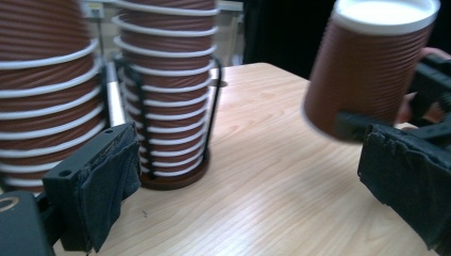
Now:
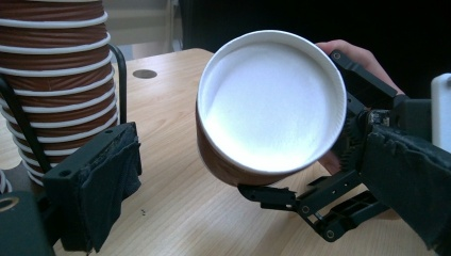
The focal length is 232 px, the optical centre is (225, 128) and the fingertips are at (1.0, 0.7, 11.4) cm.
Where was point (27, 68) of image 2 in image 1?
[156, 68]
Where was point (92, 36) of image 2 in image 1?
[204, 44]
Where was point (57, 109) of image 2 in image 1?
[170, 104]
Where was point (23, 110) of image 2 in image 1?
[145, 103]
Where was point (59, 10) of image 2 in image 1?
[188, 21]
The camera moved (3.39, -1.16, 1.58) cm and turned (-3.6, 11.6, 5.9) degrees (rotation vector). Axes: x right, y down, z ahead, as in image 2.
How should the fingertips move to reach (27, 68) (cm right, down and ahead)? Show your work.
Same point in image 1: (156, 68)
Lens distortion: small
Corrected for the turn = (156, 68) rotated by (3.6, -11.6, -5.9) degrees = (91, 57)
Shift in x = 91 − 27 = 64 px
Pixels from centre = 91 − 225 = -134 px
Depth = (focal length × move right − pixels from centre × move ahead) / shift = (232 × 3.39 − (-134) × 1.58) / 64 = (786.48 − (-211.72)) / 64 = 998.2 / 64 = 15.6 cm
Right of the camera ≈ -13.5 cm
Down from the camera ≈ -4.0 cm
From the fingertips = (right, down, depth) − fingertips = (-13.5, -4.0, 15.6) − (1.0, 0.7, 11.4) = (-14.5, -4.7, 4.2) cm
Would the fingertips close on that exact spot? no
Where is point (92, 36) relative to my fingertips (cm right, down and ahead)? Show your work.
Same point in image 1: (204, 44)
Lens distortion: small
Corrected for the turn = (204, 44) rotated by (3.6, -11.6, -5.9) degrees = (144, 28)
Shift in x = 144 − 92 = 52 px
Pixels from centre = 144 − 225 = -81 px
Depth = (focal length × move right − pixels from centre × move ahead) / shift = (232 × 3.39 − (-81) × 1.58) / 52 = (786.48 − (-127.98)) / 52 = 914.46 / 52 = 17.6 cm
Right of the camera ≈ -10.3 cm
Down from the camera ≈ -7.0 cm
From the fingertips = (right, down, depth) − fingertips = (-10.3, -7.0, 17.6) − (1.0, 0.7, 11.4) = (-11.3, -7.7, 6.2) cm
Would the fingertips close on that exact spot? no
